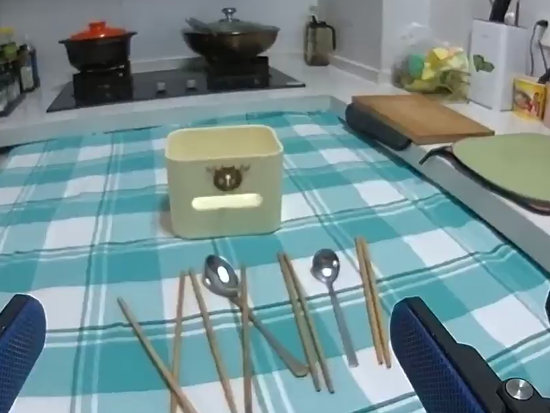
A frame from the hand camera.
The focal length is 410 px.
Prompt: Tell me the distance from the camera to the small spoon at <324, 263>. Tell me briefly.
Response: 48.6 cm.

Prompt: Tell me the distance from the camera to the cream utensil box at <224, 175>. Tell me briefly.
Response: 54.0 cm.

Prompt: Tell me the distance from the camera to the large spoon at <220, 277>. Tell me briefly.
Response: 47.4 cm.

